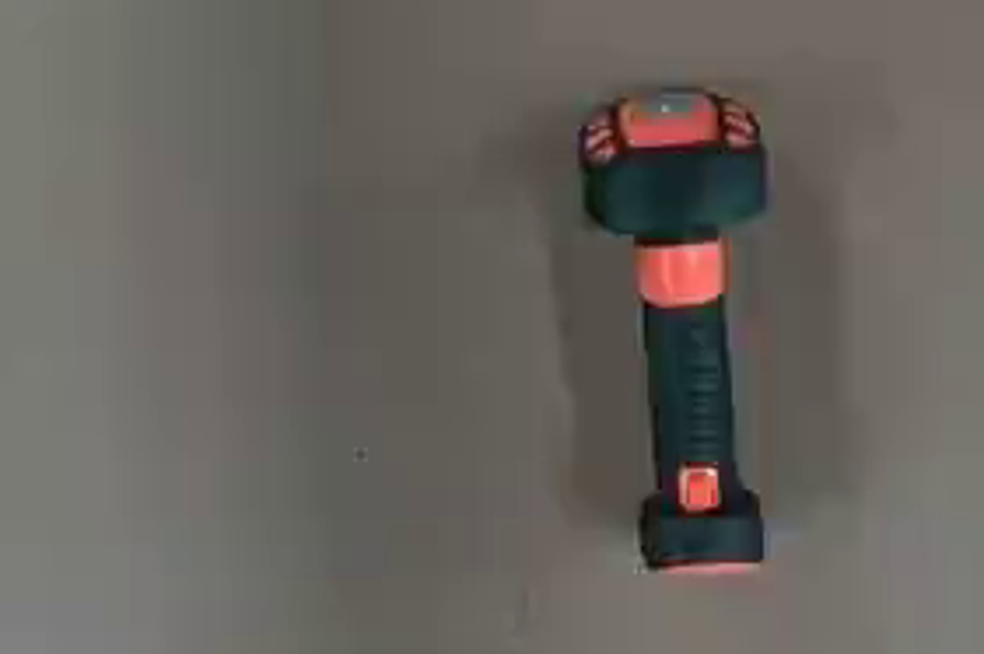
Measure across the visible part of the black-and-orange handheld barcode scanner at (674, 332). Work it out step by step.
Real size ≈ 18.3 cm
Endpoints: (674, 92), (674, 568)
Apparent size = 568 − 92 = 476 px
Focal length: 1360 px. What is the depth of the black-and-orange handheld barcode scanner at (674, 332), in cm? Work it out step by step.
Distance = focal length × real size ÷ apparent size = 1360 × 18.3 ÷ 476 = 52.3 cm
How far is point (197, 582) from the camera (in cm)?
59.2
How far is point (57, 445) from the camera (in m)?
0.593
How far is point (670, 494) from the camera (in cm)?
51.2
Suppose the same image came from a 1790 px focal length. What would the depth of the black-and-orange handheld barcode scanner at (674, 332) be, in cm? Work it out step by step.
Distance = focal length × real size ÷ apparent size = 1790 × 18.3 ÷ 476 = 68.8 cm
